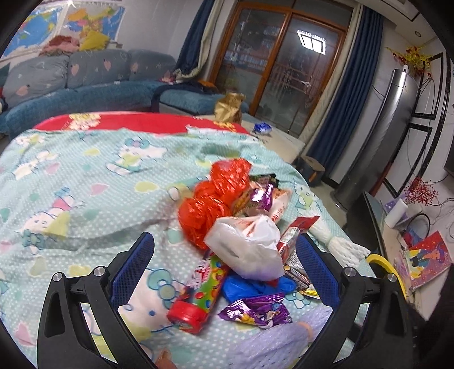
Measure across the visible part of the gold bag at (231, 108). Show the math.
Actual size ≈ 15.8 cm
Opposite edges: (214, 106), (241, 110)
Size in pixels = √((241 − 214)² + (110 − 106)²) = 27 px
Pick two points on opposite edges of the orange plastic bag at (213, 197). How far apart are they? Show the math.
Actual size ≈ 5.7 cm
Opposite edges: (196, 185), (232, 212)
Size in pixels = √((232 − 196)² + (212 − 185)²) = 45 px
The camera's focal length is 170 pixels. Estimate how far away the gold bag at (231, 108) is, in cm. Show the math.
Distance = focal length × actual size ÷ size in pixels = 170 × 15.8 ÷ 27 = 99.5 cm
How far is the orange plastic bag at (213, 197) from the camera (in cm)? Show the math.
Distance = focal length × actual size ÷ size in pixels = 170 × 5.7 ÷ 45 = 21.5 cm
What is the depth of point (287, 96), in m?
2.08
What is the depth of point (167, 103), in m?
1.65
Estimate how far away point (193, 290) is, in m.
0.13
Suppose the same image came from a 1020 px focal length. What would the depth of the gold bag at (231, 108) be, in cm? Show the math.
Distance = focal length × actual size ÷ size in pixels = 1020 × 15.8 ÷ 27 = 596.9 cm
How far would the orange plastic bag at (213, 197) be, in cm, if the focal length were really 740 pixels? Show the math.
Distance = focal length × actual size ÷ size in pixels = 740 × 5.7 ÷ 45 = 93.7 cm
